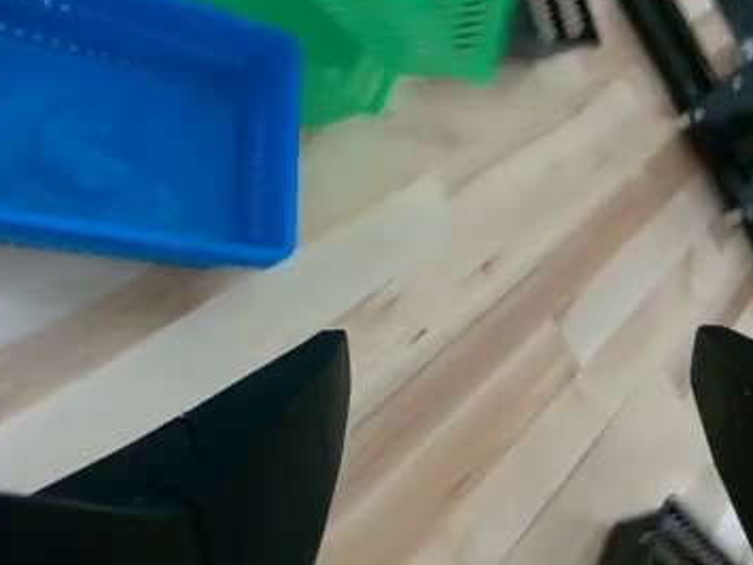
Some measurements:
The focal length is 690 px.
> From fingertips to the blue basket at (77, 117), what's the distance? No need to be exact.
29 cm.
